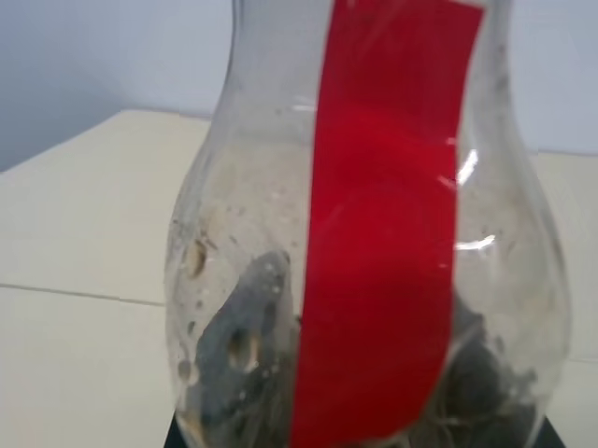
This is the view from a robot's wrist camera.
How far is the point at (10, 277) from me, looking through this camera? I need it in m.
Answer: ~0.268 m.
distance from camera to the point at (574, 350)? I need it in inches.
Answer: ~9.6 in.
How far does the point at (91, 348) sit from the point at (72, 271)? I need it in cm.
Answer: ~8.7 cm.
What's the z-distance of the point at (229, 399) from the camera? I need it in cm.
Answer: ~9.8 cm.
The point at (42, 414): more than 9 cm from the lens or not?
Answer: Yes.
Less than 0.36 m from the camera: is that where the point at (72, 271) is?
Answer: Yes.
